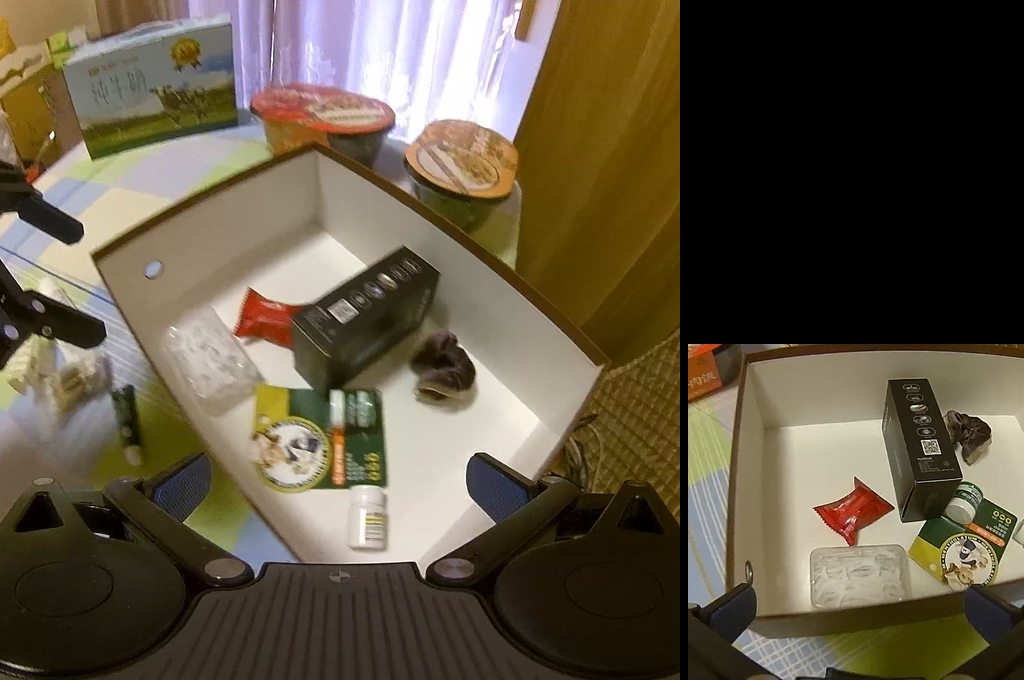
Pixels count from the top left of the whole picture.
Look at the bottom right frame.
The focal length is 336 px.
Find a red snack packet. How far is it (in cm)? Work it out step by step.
Position in the image: (852, 510)
Edge pixels: (831, 529), (873, 491)
Size in the image = sqrt((873 - 831)^2 + (529 - 491)^2) = 57 px
Physical size: about 5.6 cm
Depth = focal length * physical size / size in the image = 336 * 5.6 / 57 = 33.0 cm
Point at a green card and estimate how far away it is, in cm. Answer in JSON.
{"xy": [966, 544], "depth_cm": 32.4}
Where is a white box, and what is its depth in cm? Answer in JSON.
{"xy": [979, 369], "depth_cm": 33.5}
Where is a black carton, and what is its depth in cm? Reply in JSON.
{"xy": [919, 454], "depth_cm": 27.7}
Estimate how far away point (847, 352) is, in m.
0.299
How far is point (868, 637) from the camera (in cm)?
28.2
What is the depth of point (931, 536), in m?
0.326
